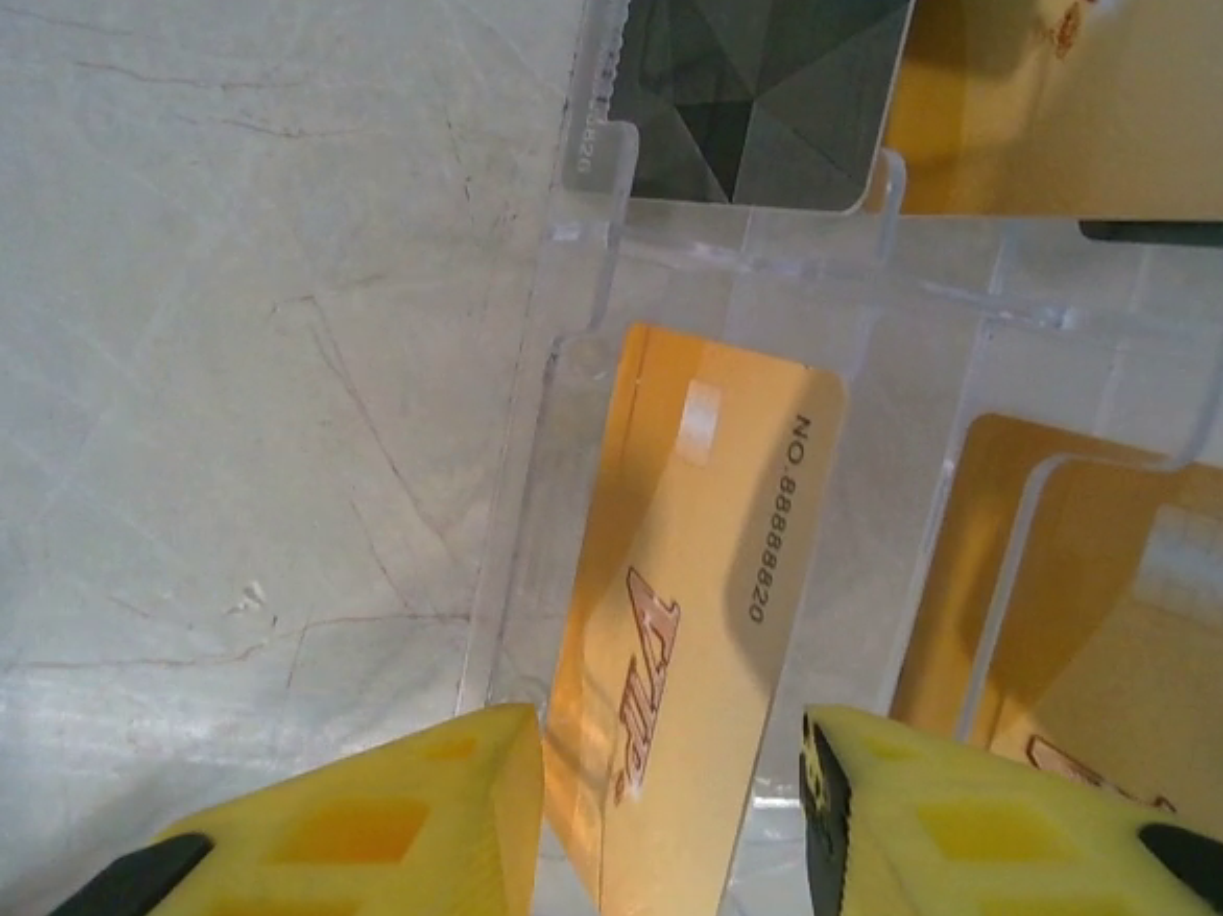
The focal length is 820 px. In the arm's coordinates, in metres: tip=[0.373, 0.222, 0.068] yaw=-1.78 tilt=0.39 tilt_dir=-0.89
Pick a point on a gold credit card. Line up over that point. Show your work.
Gold credit card: pixel (1161, 675)
Spot straight below the gripper: (630, 666)
Offset right in the picture ≈ 0.048 m
Offset up in the picture ≈ 0.011 m
Picture right, in the arm's axes = (cos(yaw), sin(yaw)) = (cos(-1.78), sin(-1.78)) = (-0.208, -0.978)
Picture up, in the arm's axes = (-sin(yaw), cos(yaw)) = (0.978, -0.208)
Move = offset right × picture right + offset up × picture up = 0.048 × (-0.208, -0.978) + 0.011 × (0.978, -0.208) = (0.001, -0.049) m
New position = tip + move = (0.373, 0.222) + (0.001, -0.049) = (0.374, 0.173) m
Distance to move = √(0.001² + (-0.049)²) = 0.049 m
Lined up to begin with (within 0.02 m)? 0.049 ≥ 0.02, so no
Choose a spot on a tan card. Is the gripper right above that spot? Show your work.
Tan card: pixel (721, 435)
Spot straight below the gripper: (630, 666)
Offset right in the picture ≈ 0.011 m
Offset up in the picture ≈ 0.033 m
Picture right, in the arm's axes = (cos(yaw), sin(yaw)) = (cos(-1.78), sin(-1.78)) = (-0.208, -0.978)
Picture up, in the arm's axes = (-sin(yaw), cos(yaw)) = (0.978, -0.208)
Move = offset right × picture right + offset up × picture up = 0.011 × (-0.208, -0.978) + 0.033 × (0.978, -0.208) = (0.030, -0.018) m
New position = tip + move = (0.373, 0.222) + (0.030, -0.018) = (0.403, 0.204) m
Distance to move = √(0.030² + (-0.018)²) = 0.035 m
Lined up (within 0.02 m)? 0.035 ≥ 0.02, so no
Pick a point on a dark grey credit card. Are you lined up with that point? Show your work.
Dark grey credit card: pixel (762, 40)
Spot straight below the gripper: (630, 666)
Offset right in the picture ≈ 0.016 m
Offset up in the picture ≈ 0.081 m
Picture right, in the arm's axes = (cos(yaw), sin(yaw)) = (cos(-1.78), sin(-1.78)) = (-0.208, -0.978)
Picture up, in the arm's axes = (-sin(yaw), cos(yaw)) = (0.978, -0.208)
Move = offset right × picture right + offset up × picture up = 0.016 × (-0.208, -0.978) + 0.081 × (0.978, -0.208) = (0.076, -0.032) m
New position = tip + move = (0.373, 0.222) + (0.076, -0.032) = (0.449, 0.190) m
Distance to move = √(0.076² + (-0.032)²) = 0.082 m
Lined up (within 0.02 m)? 0.082 ≥ 0.02, so no
